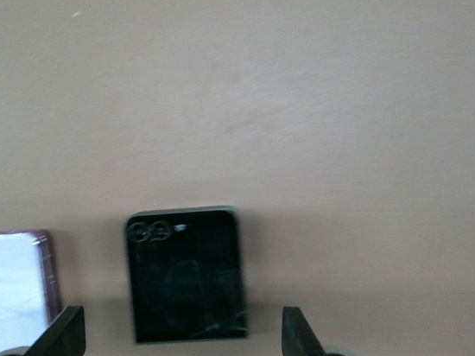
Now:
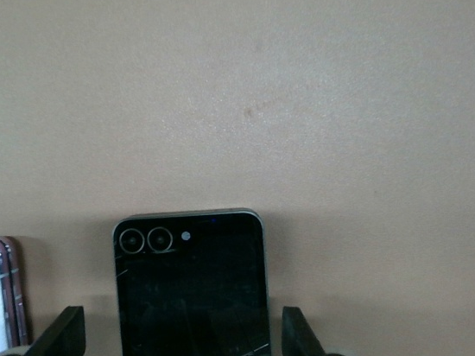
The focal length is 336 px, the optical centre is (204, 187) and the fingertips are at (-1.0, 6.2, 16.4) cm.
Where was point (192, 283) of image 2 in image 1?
[186, 264]
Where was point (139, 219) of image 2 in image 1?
[143, 215]
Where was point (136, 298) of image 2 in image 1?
[144, 276]
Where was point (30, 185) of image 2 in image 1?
[56, 188]
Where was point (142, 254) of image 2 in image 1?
[147, 242]
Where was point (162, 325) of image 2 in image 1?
[164, 297]
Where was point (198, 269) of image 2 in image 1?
[190, 253]
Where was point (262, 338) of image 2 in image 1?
[240, 305]
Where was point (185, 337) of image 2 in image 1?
[181, 306]
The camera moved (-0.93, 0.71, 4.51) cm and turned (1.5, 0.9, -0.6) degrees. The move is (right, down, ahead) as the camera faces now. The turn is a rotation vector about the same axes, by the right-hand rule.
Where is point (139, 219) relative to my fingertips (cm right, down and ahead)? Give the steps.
In image 1: (143, 215)
Lens distortion: small
With the camera's turn undone = (143, 215) rotated by (-1.5, -0.9, 0.6) degrees = (137, 223)
Shift in y = 223 - 219 = 4 px, too small to triangulate
Depth ≈ 15.4 cm
Right of the camera = (x - centre x) × depth / focal length = (139 - 204) × 15.4 / 336 = -3.0 cm
Down from the camera = (y - centre y) × depth / focal length = (219 - 187) × 15.4 / 336 = 1.5 cm
Offset = (right, down, depth) - fingertips = (-3.0, 1.5, 15.4) - (-1.0, 6.2, 16.4) = (-2.0, -4.7, -1.0) cm
Between the fingers? no
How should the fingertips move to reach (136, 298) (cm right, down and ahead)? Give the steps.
In image 1: (144, 276)
Lens distortion: small
With the camera's turn undone = (144, 276) rotated by (-1.5, -0.9, 0.6) degrees = (137, 285)
Shift in y = 285 - 298 = -13 px
Pixels from centre = 285 - 187 = 98 px
Depth = (focal length × move down - pixels from centre × move ahead) / shift = (336 × 0.71 - 98 × 4.51) / (-13) = (238.56 - 441.98) / (-13) = -203.42 / (-13) = 15.6 cm
Right of the camera = (x - centre x) × depth / focal length = (136 - 204) × 15.6 / 336 = -3.2 cm
Down from the camera = (y - centre y) × depth / focal length = (298 - 187) × 15.6 / 336 = 5.2 cm
Offset = (right, down, depth) - fingertips = (-3.2, 5.2, 15.6) - (-1.0, 6.2, 16.4) = (-2.2, -1.0, -0.8) cm
Between the fingers? maybe
